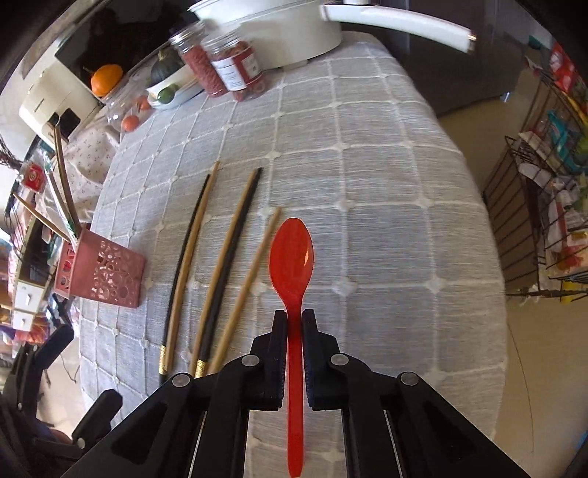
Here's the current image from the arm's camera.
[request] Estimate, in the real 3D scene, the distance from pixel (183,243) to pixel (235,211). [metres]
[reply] about 0.068 metres
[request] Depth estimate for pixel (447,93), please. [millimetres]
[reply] about 402 millimetres
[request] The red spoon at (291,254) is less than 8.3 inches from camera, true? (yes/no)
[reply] yes
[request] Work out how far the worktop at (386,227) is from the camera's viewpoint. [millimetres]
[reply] about 171 millimetres
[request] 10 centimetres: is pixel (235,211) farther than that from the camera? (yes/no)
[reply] yes
